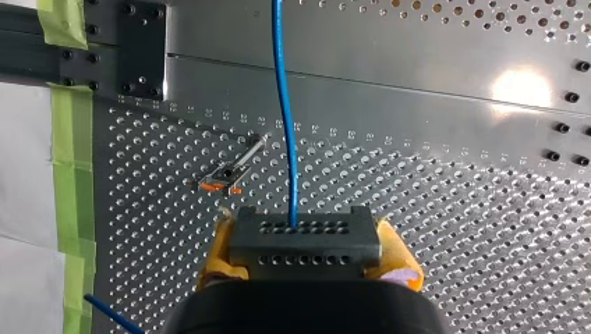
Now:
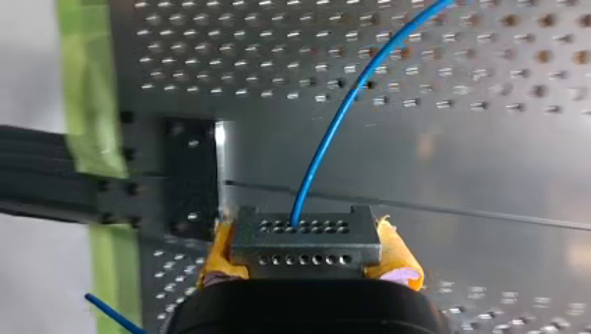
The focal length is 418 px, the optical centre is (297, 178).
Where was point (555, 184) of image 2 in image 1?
[378, 62]
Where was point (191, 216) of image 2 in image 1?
[141, 79]
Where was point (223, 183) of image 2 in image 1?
[169, 55]
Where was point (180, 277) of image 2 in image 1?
[130, 128]
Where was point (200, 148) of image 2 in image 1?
[150, 26]
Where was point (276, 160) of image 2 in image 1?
[207, 39]
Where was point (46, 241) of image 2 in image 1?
[11, 101]
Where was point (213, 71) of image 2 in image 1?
out of view
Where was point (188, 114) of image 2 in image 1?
out of view
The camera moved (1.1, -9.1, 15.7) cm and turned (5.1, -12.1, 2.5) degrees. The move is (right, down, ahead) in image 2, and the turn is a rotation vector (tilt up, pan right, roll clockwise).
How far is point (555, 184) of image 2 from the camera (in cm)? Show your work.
Match in image 1: (378, 62)
Lens distortion: small
Without the rotation = (378, 62) rotated by (-5.1, 12.1, -2.5) degrees = (467, 90)
Parallax in y = 90 - 184 = -94 px
Pixels from centre = 90 - 178 = -88 px
Depth = (focal length × move down - pixels from centre × move ahead) / parallax = (418 × (-9.1) - (-88) × 15.7) / (-94) = (-3803.8 - (-1381.6)) / (-94) = -2422.2 / (-94) = 25.8 cm
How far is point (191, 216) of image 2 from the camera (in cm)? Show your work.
Match in image 1: (141, 79)
Lens distortion: small
Without the rotation = (141, 79) rotated by (-5.1, 12.1, -2.5) degrees = (234, 126)
Parallax in y = 126 - 216 = -90 px
Pixels from centre = 126 - 178 = -52 px
Depth = (focal length × move down - pixels from centre × move ahead) / parallax = (418 × (-9.1) - (-52) × 15.7) / (-90) = (-3803.8 - (-816.4)) / (-90) = -2987.4 / (-90) = 33.2 cm
